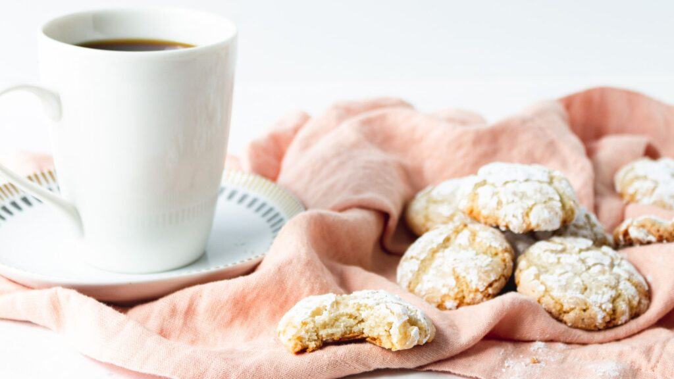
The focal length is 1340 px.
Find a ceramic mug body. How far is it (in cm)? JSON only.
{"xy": [140, 131], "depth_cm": 54.6}
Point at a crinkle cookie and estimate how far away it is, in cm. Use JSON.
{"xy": [355, 321], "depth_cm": 52.6}
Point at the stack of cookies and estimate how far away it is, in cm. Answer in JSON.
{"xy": [524, 233], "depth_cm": 59.7}
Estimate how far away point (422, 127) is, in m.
0.72
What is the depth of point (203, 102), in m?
0.55
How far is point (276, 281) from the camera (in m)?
0.56
